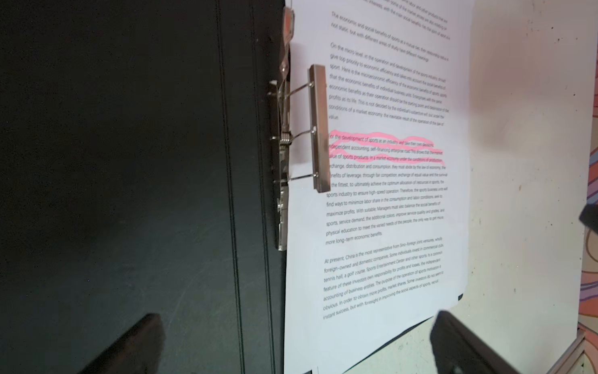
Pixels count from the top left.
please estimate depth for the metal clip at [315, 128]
16.1 centimeters
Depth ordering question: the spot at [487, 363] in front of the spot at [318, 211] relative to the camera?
yes
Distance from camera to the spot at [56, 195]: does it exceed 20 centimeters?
no
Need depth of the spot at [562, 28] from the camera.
41.7 centimeters
